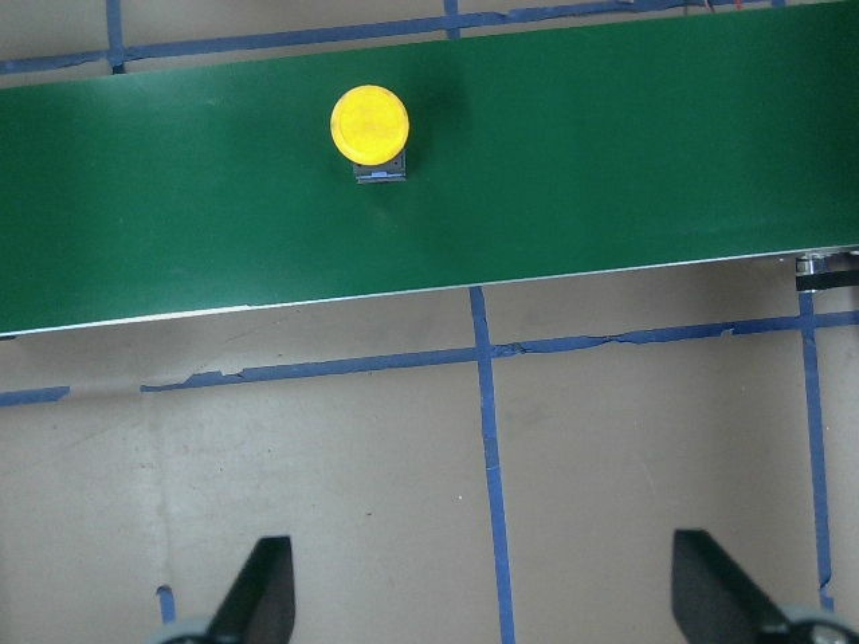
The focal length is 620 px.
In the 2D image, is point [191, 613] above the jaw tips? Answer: No.
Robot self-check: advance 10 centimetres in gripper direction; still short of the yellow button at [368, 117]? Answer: Yes.
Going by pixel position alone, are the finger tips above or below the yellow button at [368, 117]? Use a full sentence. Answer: The finger tips appear below the yellow button at [368, 117] in the frame.
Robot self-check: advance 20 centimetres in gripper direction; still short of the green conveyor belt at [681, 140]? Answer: Yes.
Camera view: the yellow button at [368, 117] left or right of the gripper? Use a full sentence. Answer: In this image, the yellow button at [368, 117] sits on the gripper's left.
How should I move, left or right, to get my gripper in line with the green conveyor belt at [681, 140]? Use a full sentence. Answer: Horizontally, the green conveyor belt at [681, 140] is offset from the gripper to the right.
